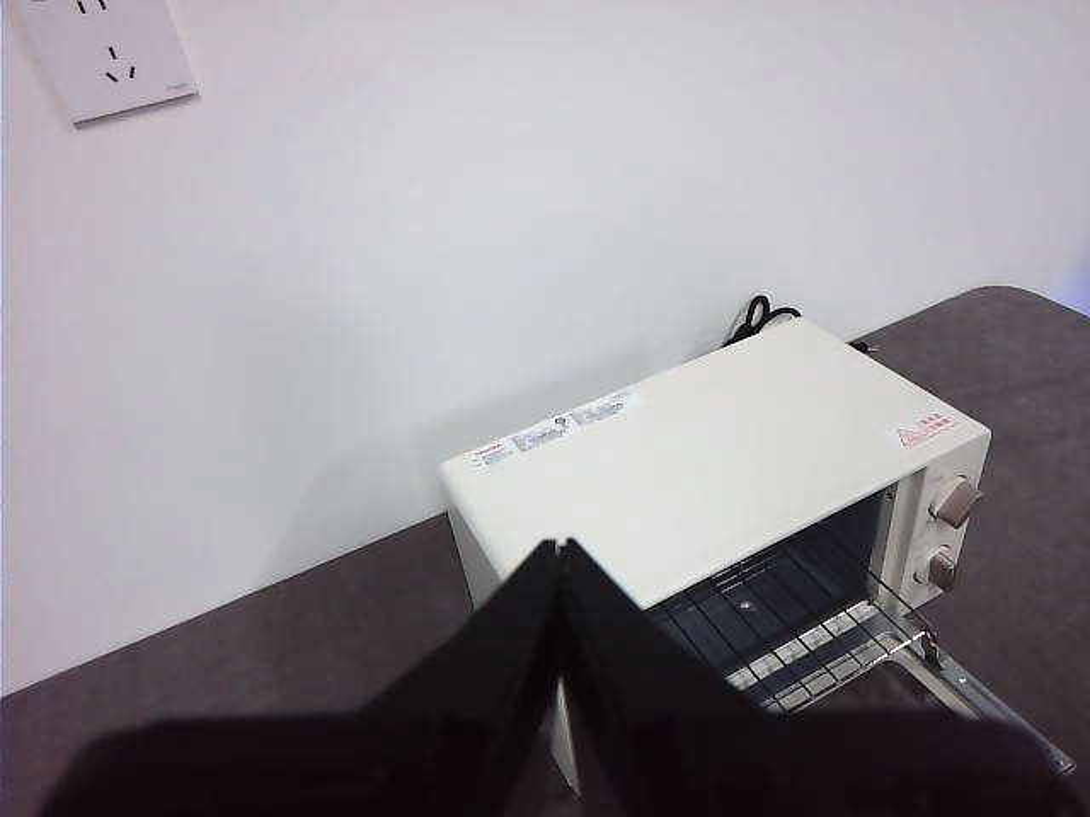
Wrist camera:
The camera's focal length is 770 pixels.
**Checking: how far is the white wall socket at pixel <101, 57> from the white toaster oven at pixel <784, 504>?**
21.9 inches

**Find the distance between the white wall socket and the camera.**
20.8 inches

